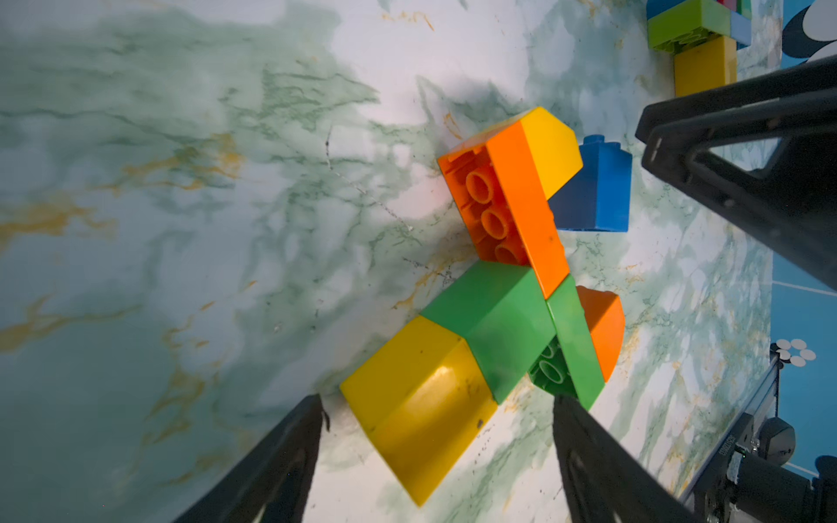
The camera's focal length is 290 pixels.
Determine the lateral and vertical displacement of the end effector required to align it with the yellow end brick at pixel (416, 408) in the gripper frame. Left 5 mm and up 4 mm
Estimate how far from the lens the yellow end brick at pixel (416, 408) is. 92 mm
